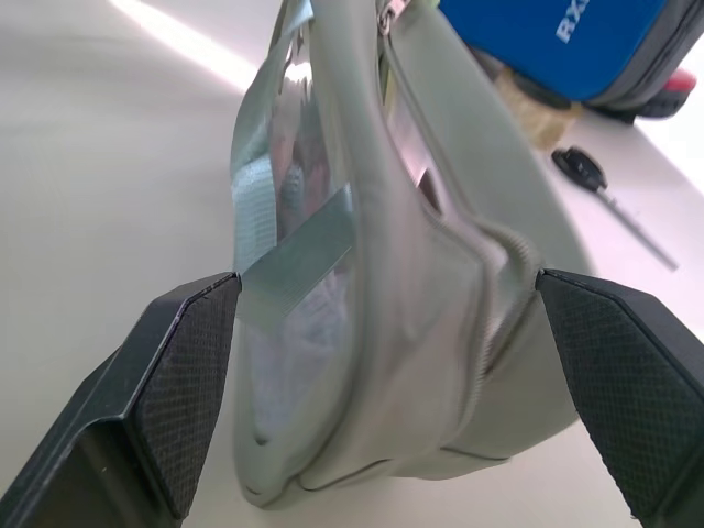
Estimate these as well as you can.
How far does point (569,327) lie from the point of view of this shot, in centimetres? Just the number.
8.9
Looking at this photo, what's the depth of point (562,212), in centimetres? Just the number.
12.1
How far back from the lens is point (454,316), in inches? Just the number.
3.9
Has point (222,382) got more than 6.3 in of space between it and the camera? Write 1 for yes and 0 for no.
0
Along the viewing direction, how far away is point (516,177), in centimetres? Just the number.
13.2
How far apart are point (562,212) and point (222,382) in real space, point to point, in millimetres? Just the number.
99
